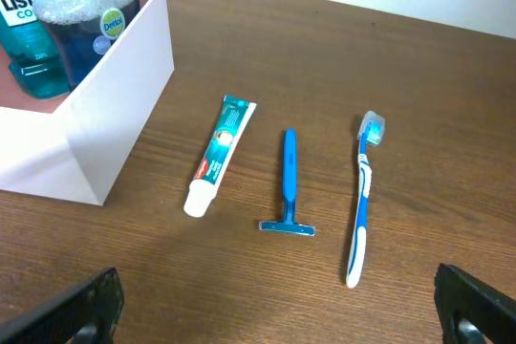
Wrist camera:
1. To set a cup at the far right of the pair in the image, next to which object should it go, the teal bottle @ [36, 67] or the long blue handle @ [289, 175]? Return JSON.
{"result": "the long blue handle"}
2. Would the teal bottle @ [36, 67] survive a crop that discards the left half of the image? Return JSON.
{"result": "no"}
